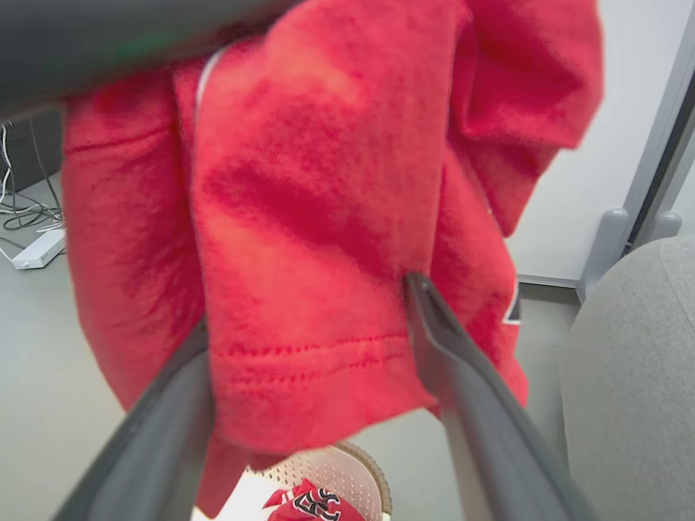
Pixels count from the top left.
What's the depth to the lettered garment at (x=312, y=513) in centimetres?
38.3
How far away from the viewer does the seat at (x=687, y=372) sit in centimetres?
28.5
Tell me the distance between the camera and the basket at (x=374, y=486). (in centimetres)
39.2
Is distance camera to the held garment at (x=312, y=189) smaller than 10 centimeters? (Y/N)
Y.
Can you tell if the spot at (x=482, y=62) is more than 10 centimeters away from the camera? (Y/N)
N.
